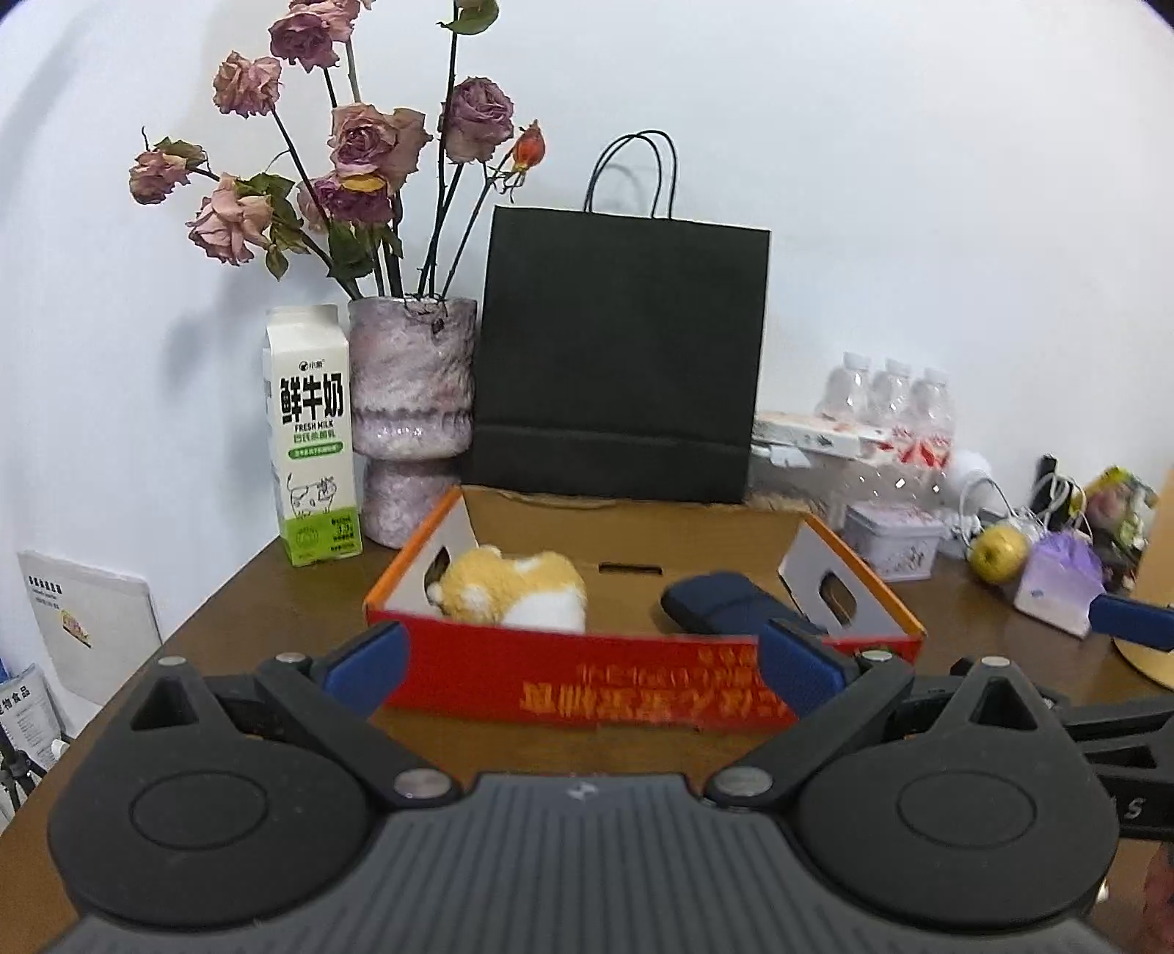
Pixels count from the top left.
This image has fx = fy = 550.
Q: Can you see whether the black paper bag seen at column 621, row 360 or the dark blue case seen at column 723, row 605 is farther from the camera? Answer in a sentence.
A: Of the black paper bag seen at column 621, row 360 and the dark blue case seen at column 723, row 605, the one farther from the camera is the black paper bag.
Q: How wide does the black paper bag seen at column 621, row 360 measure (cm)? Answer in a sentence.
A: The span of the black paper bag seen at column 621, row 360 from edge to edge is 25.1 cm.
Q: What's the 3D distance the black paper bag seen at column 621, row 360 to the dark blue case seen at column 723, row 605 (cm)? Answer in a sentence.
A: A string stretched from the black paper bag seen at column 621, row 360 to the dark blue case seen at column 723, row 605 would measure 23.0 cm.
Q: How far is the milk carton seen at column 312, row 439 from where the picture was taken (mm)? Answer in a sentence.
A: The range from the camera to the milk carton seen at column 312, row 439 is 436 mm.
